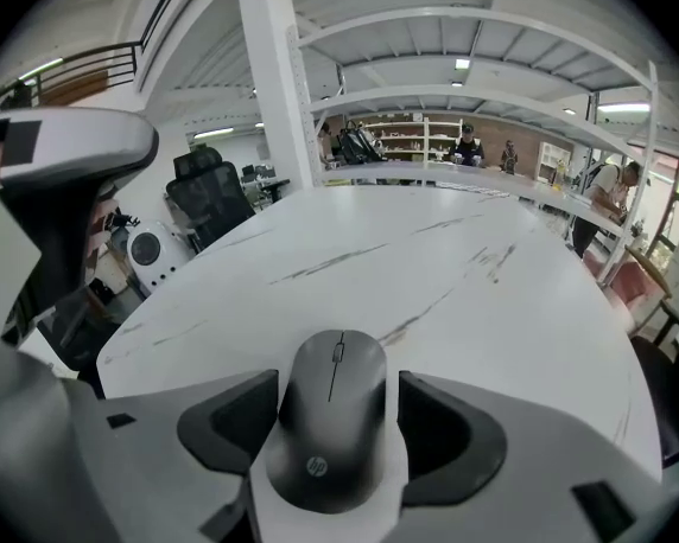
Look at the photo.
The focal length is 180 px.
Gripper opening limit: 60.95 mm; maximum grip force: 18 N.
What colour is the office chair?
The office chair is black.
Calculate the distance from the dark grey computer mouse near (334, 419) to the spot at (470, 364). (in inches) Number only.
4.1
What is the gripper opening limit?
The gripper opening limit is 60.95 mm.
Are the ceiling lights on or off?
They are on.
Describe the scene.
A wide-angle view shows a gripper with black-tipped jaws around an HP computer mouse, above a white table with dark marble-like streaks. Behind the table are white metal shelving, an office chair and a few people in a large indoor workspace. Part of another pale robotic-looking device is visible on the left.
